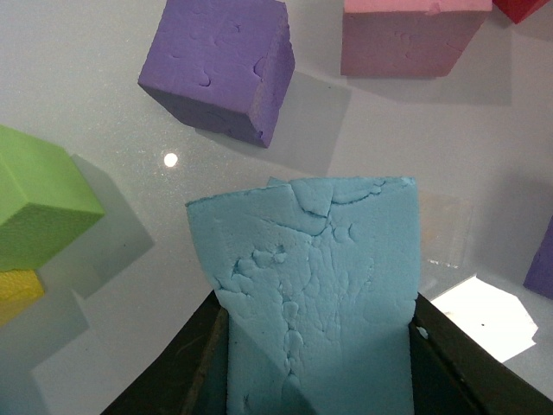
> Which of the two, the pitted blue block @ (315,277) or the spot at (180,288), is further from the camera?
The spot at (180,288).
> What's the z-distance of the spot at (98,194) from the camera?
0.239 metres.
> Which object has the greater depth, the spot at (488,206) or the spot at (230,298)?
The spot at (488,206).
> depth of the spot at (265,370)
0.081 metres.
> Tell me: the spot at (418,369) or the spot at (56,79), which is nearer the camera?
The spot at (418,369).
